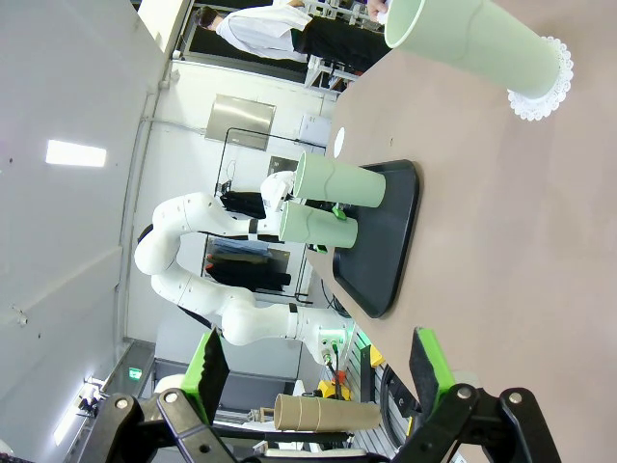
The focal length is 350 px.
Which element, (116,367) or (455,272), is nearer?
(455,272)

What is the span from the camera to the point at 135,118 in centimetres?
353.8

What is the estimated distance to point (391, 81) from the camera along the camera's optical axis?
0.682m

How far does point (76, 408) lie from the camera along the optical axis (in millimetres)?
2610

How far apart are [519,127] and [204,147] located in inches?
169.34

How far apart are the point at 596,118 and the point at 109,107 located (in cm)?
364.5

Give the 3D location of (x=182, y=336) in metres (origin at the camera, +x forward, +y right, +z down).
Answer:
(4.298, -1.728, 1.249)

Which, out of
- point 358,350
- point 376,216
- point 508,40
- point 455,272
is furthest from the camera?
point 358,350

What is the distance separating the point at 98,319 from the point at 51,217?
65.01 inches

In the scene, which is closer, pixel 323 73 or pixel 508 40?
pixel 508 40

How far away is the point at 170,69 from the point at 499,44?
15.696 feet

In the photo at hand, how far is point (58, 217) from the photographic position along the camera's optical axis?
234.9 cm

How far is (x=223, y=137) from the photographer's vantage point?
13.729 ft

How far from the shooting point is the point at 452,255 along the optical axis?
0.401m

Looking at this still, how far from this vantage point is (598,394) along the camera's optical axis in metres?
0.173

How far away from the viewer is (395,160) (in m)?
0.607

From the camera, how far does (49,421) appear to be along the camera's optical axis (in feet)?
7.251

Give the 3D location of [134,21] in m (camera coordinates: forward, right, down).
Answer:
(2.699, -1.798, -2.206)

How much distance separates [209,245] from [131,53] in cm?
247.9

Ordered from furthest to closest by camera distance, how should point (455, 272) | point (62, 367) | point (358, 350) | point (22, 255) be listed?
point (62, 367) > point (22, 255) > point (358, 350) > point (455, 272)

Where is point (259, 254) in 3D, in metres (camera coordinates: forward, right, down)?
(4.289, -0.664, 0.156)

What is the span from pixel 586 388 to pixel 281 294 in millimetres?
4316

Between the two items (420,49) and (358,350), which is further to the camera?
(358,350)
